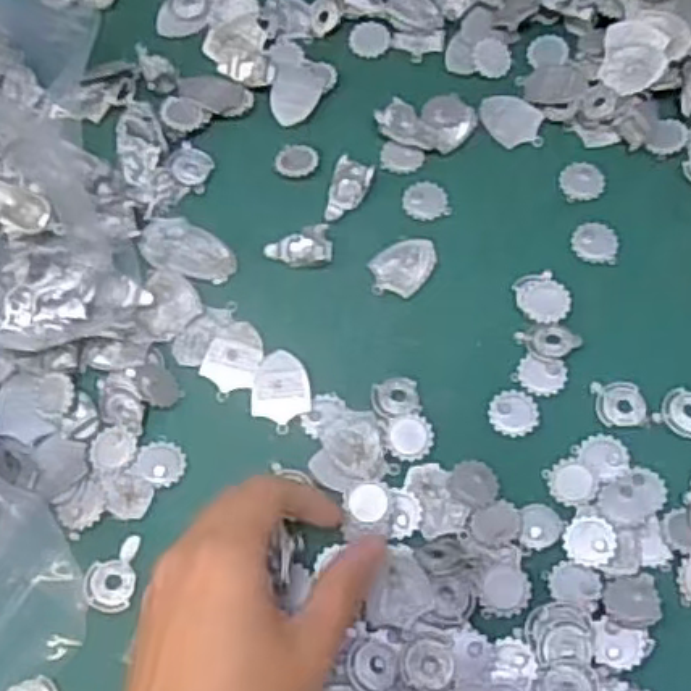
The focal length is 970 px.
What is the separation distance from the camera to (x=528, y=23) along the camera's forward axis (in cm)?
50.9

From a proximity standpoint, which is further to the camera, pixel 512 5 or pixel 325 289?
pixel 512 5

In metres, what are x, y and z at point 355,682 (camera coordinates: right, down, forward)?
(0.004, 0.127, 0.367)

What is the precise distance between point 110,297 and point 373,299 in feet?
0.385

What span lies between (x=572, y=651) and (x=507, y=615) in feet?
0.091

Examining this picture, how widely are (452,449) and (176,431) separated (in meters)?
0.119

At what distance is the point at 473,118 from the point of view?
1.595ft

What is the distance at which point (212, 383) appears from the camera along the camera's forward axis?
433 millimetres

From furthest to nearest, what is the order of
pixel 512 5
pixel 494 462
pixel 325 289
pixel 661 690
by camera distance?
1. pixel 512 5
2. pixel 325 289
3. pixel 494 462
4. pixel 661 690

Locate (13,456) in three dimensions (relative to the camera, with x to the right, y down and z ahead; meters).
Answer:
(-0.140, 0.047, 0.417)

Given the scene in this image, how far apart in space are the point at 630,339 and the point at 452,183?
0.115 m

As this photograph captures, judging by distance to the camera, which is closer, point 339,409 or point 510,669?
point 510,669

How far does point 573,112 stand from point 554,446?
0.570 ft

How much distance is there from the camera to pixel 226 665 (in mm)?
300

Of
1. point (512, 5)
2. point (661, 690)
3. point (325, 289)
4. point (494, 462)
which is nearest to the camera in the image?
point (661, 690)

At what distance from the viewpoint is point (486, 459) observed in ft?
1.350

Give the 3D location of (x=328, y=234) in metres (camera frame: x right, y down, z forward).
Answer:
(-0.008, -0.052, 0.461)

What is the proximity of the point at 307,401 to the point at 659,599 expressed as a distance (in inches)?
6.53

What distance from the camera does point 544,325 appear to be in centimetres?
43.4

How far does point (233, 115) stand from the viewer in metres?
0.493

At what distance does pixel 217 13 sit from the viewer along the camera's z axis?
516 millimetres

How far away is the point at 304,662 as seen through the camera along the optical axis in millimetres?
315

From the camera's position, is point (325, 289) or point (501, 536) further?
point (325, 289)
